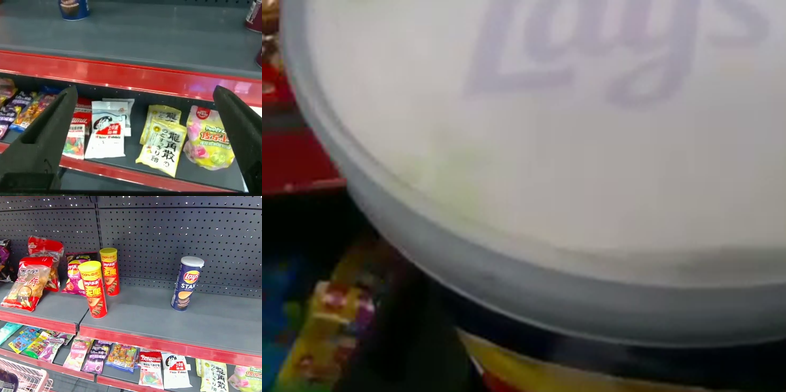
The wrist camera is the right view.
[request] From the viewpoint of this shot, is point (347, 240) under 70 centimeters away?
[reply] nope
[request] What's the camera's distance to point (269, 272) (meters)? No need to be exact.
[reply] 0.94 meters
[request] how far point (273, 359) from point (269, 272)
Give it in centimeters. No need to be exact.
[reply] 14 centimeters
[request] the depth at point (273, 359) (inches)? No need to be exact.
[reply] 34 inches
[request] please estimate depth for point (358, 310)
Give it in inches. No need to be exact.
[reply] 34 inches
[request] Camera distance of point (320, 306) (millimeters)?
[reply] 878 millimeters
